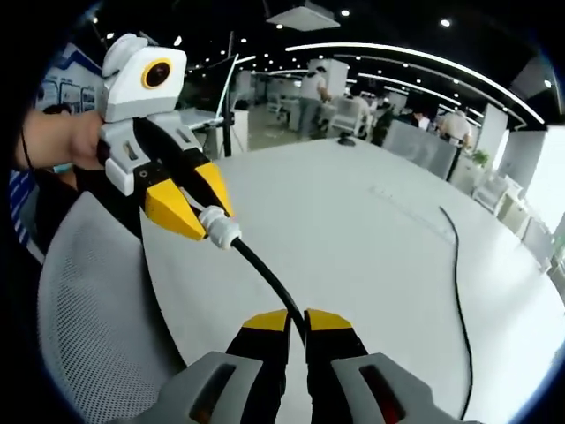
[request] Relative to the camera, is the spot at (399, 139) farther off than the gland seen at (219, 227)? Write 1 for yes and 0 for no.
[reply] 1
[request] Tell me the distance between the spot at (384, 166) and the gland seen at (219, 227). (in meters)
[reply] 0.802
[request] From the camera, how far is the spot at (190, 351) in meters?
[reply] 0.164
[request] farther from camera: the spot at (384, 166) than the spot at (241, 82)? Write 1 for yes and 0 for no.
[reply] 0
[request] In this picture, how far from the camera is the spot at (257, 94) in meters?
[reply] 4.613
[request] Estimate, in the real 3D scene, the distance from the spot at (257, 94) to the spot at (286, 124). (in meters)
[reply] 1.697
[request] If I'm looking through this camera, how far away is the spot at (286, 124) in meters?
[reply] 4.158
